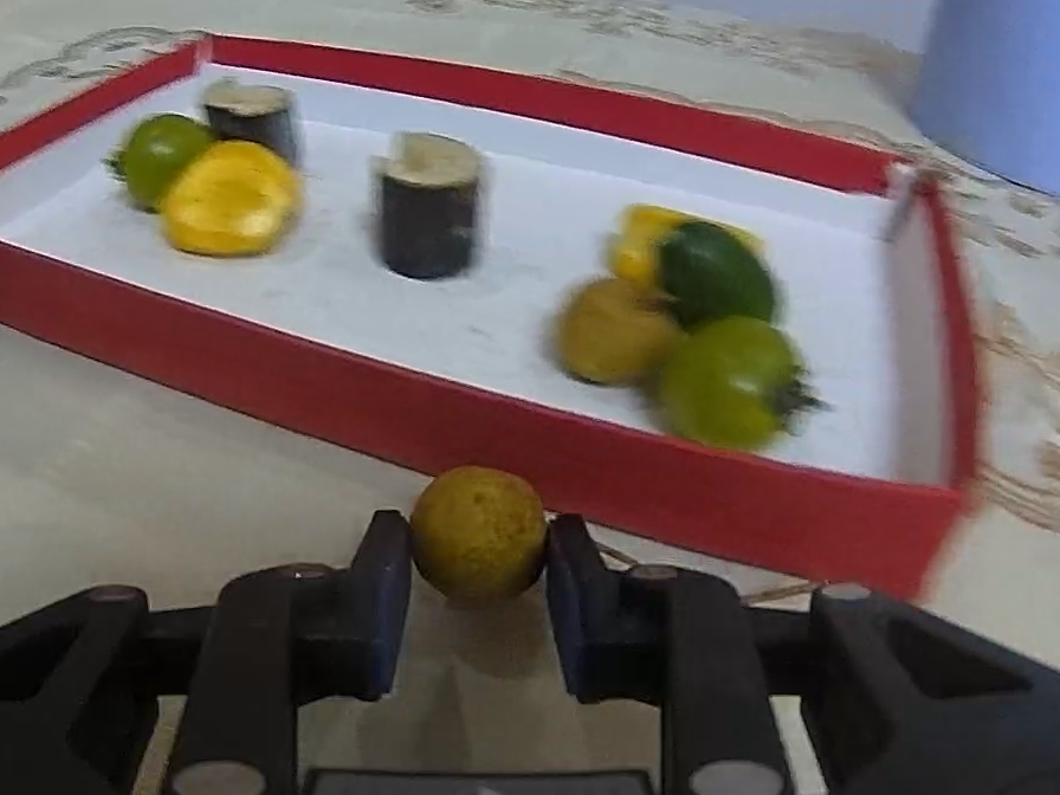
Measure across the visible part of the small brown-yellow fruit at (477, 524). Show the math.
Real size ≈ 2.2 cm
Edge pixels: (477, 466), (477, 605)
Size in pixels = 605 - 466 = 139 px
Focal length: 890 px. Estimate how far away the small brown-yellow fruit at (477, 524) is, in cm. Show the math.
Distance = focal length × real size / size in pixels = 890 × 2.2 / 139 = 14.1 cm
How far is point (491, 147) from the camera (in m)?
0.360
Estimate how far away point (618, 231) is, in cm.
31.2
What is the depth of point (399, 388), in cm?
18.9
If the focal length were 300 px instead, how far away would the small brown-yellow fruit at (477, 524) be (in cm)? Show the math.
Distance = focal length × real size / size in pixels = 300 × 2.2 / 139 = 4.7 cm
